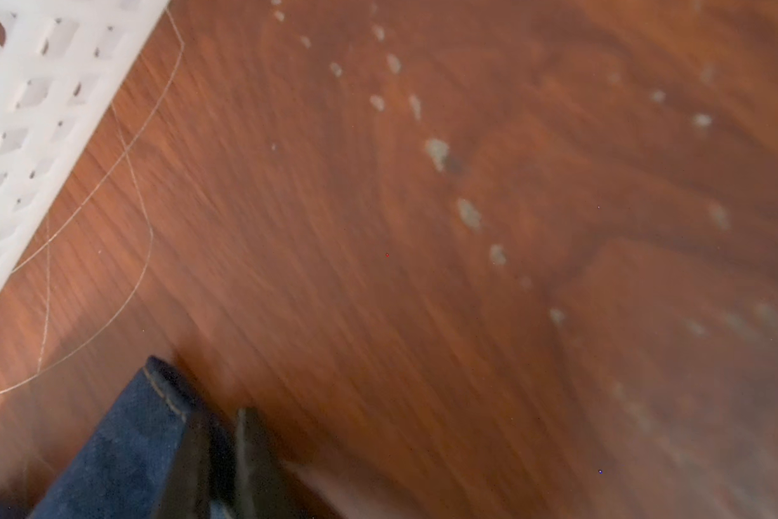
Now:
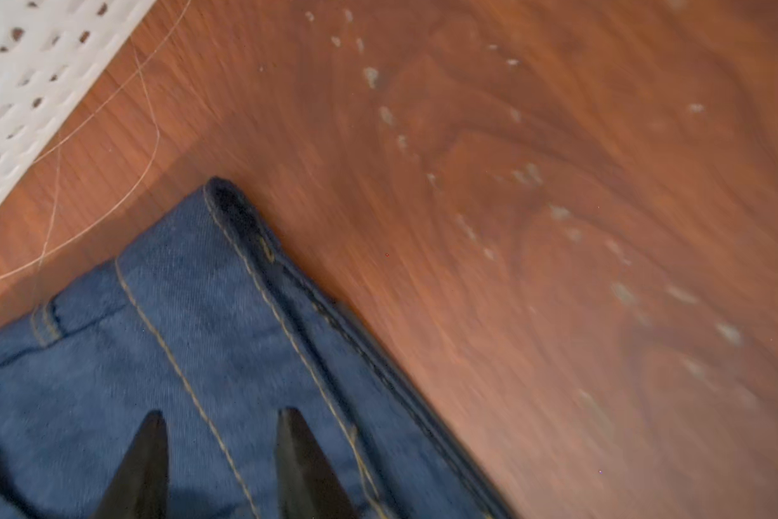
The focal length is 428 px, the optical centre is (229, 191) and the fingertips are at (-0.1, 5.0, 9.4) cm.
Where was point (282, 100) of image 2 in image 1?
[304, 189]
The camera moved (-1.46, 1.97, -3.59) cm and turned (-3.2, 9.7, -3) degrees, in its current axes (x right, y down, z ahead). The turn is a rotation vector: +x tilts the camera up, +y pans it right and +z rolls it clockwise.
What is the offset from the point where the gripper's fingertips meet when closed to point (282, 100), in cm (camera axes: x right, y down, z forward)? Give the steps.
Same point in image 1: (304, 189)
Lens distortion: small, but non-square pixels can throw off triangulation
Estimated depth ≈ 12.3 cm
Right of the camera = (x - centre x) · depth / focal length = (282 - 229) · 12.3 / 428 = 1.5 cm
Down from the camera = (y - centre y) · depth / focal length = (100 - 191) · 12.3 / 428 = -2.6 cm
Offset = (right, down, depth) - fingertips = (1.5, -2.6, 12.3) - (-0.1, 5.0, 9.4) = (1.6, -7.6, 2.9) cm
Would the fingertips close on that exact spot? no
